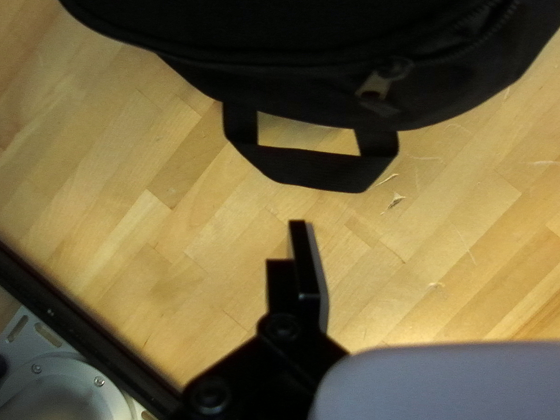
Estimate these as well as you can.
1. am i right that the point at (347, 107) is further from camera than the point at (258, 283)
nope
2. What is the distance between the camera and the point at (240, 375)?
101 mm
3. At what distance from the camera does the point at (437, 303) appear?
385 mm
4. Is the gap between the camera and the point at (191, 313) smaller than 600 mm?
yep
